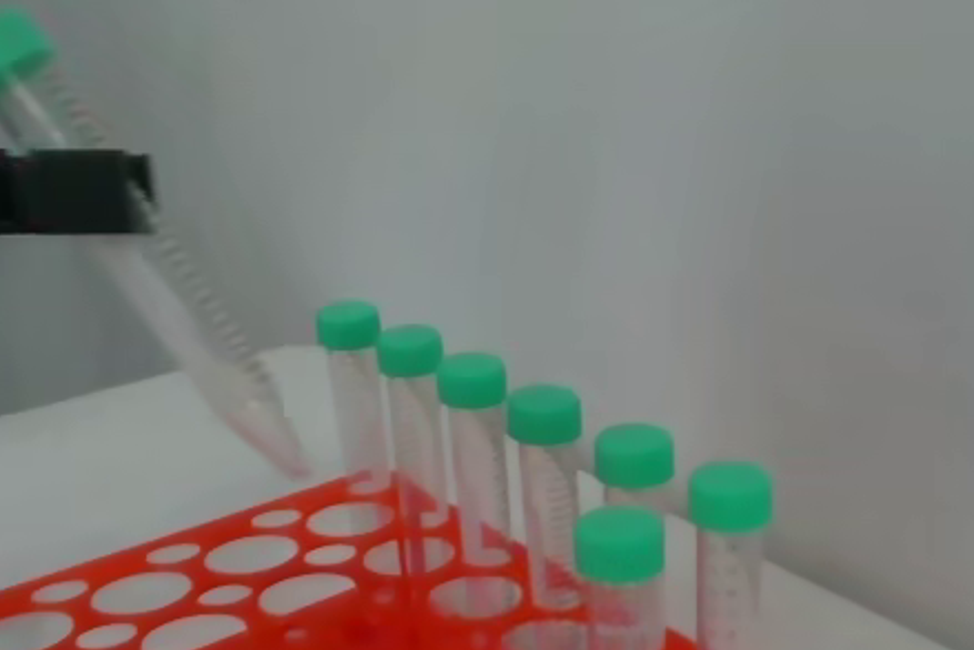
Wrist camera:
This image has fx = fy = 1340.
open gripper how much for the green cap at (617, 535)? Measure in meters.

0.020 m

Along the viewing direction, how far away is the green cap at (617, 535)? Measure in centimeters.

29.7 cm

